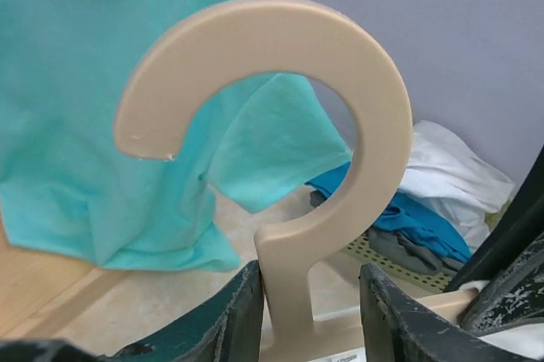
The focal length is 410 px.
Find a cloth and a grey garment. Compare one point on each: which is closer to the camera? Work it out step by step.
Cloth: at (446, 177), depth ~ 67.0 cm
Grey garment: at (395, 246), depth ~ 59.3 cm
Depths: 59.3 < 67.0
Closer to the camera: grey garment
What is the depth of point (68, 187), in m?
0.605
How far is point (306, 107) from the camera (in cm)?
34.6
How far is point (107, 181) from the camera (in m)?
0.547
